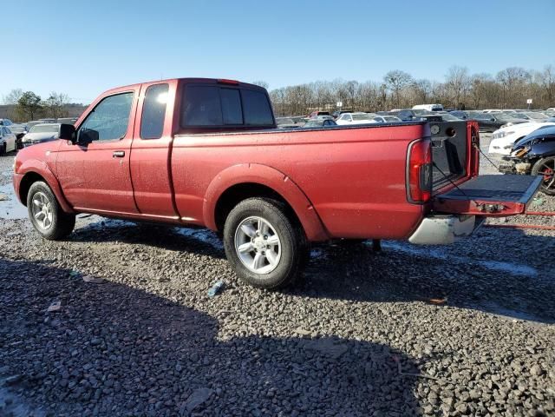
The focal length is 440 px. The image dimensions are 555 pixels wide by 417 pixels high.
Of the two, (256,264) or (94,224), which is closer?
(256,264)

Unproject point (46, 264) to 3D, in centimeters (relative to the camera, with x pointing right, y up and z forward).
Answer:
(-273, -66, 517)

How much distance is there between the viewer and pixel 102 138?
538 centimetres

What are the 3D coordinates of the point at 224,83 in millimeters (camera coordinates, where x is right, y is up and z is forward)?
(-648, 1512, 5309)

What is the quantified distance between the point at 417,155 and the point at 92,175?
3968mm

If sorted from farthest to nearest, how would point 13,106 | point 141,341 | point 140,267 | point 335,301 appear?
point 13,106 > point 140,267 > point 335,301 > point 141,341

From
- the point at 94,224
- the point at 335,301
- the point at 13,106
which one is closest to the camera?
the point at 335,301

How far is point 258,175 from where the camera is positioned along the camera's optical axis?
3969mm

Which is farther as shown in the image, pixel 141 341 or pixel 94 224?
pixel 94 224

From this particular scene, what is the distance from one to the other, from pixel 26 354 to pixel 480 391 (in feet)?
10.2

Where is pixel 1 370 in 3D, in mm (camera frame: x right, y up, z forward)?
(-1887, -1105, 2984)

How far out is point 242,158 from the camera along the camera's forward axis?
408cm

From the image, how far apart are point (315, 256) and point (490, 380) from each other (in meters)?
2.74

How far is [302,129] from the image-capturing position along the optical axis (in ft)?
12.4

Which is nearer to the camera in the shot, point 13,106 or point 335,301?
point 335,301

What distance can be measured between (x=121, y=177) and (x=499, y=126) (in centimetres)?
3628

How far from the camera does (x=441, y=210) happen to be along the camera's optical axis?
345cm

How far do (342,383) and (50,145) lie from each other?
5.16 meters

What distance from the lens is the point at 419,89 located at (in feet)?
248

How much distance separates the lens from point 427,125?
3.29 meters

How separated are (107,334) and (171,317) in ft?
1.75

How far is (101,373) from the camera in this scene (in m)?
2.93

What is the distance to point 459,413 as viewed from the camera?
2441mm
